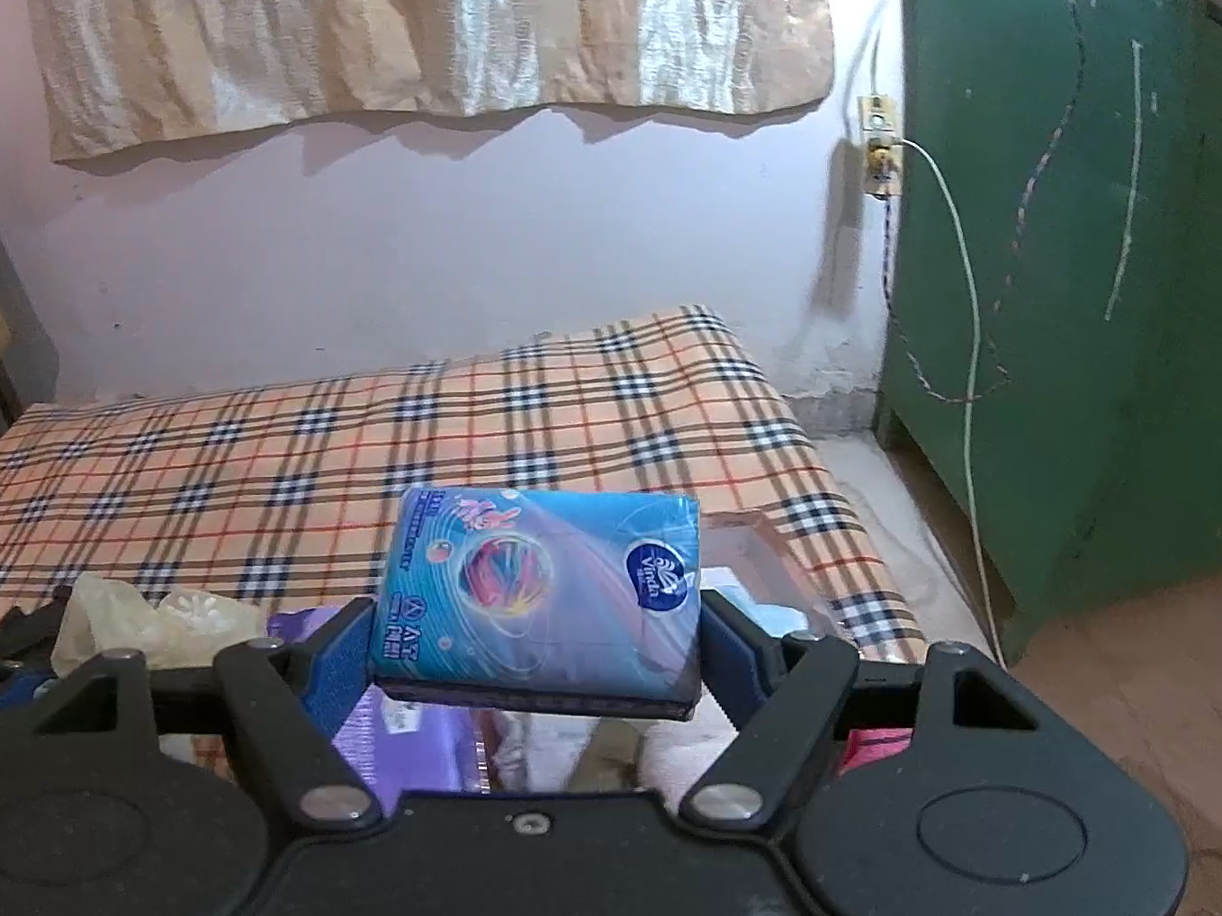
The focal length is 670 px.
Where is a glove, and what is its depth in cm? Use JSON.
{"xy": [139, 618], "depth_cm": 15.6}
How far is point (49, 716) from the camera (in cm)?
6.4
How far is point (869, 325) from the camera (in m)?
1.103
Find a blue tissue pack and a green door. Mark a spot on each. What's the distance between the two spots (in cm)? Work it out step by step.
Blue tissue pack: pixel (540, 596), depth ≈ 12.7 cm
Green door: pixel (1066, 265), depth ≈ 56.1 cm
Offset across the image ≈ 65.1 cm
Depth offset = 56.1 - 12.7 = 43.4 cm
Total distance = √(offset across the image² + depth offset²) = √(65.1² + 43.4²) = 78.2 cm
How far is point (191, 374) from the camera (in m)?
1.142
